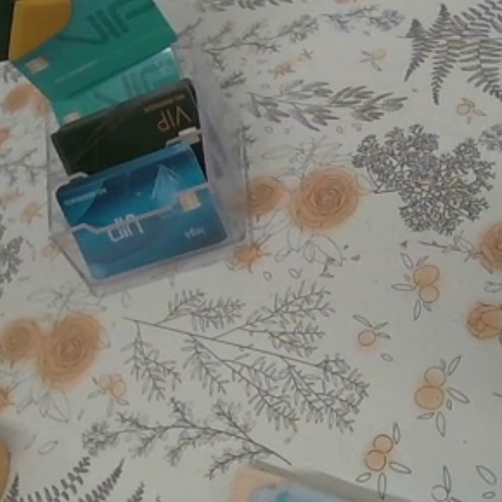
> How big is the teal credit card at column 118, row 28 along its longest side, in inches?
Around 3.3 in.
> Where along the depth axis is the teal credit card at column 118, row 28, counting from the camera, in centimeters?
Around 37.3 cm.
